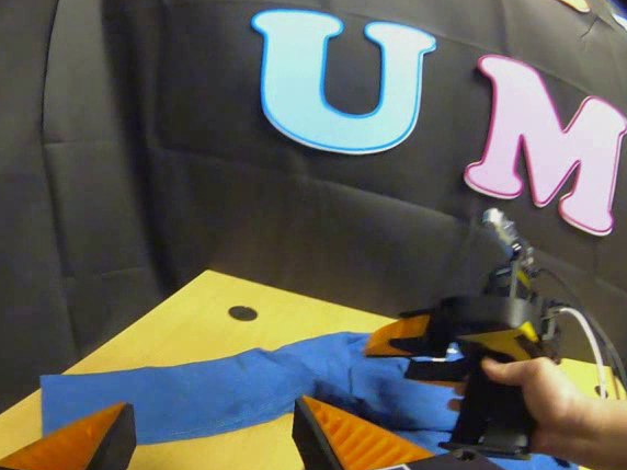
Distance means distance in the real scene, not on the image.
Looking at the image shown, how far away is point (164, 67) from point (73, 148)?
11.28 inches

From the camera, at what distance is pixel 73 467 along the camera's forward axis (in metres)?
0.066

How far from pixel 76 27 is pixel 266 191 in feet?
2.000

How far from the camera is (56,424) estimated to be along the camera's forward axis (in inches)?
10.08

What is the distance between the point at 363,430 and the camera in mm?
117

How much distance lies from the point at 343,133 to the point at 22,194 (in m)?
0.680

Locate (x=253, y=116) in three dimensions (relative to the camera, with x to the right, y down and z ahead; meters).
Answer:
(-0.102, -0.262, 0.641)

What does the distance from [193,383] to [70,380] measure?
16.7 cm

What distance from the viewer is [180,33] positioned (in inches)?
23.22

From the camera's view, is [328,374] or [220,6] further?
[220,6]

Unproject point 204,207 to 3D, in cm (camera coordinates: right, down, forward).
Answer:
(-23.2, -7.0, 72.8)

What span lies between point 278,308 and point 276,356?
7.71 inches

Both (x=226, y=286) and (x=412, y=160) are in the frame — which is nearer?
(x=412, y=160)

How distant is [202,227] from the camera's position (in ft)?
2.456

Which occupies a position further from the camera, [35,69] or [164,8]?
[164,8]

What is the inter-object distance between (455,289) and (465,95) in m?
0.433

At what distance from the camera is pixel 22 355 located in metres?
0.578

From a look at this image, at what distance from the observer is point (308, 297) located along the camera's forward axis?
765 millimetres

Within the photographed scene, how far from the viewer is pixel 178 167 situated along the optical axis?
70.2cm

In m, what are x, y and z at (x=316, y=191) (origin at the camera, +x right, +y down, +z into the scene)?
(0.008, -0.096, 0.682)

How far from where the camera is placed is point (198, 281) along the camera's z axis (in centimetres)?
74.0
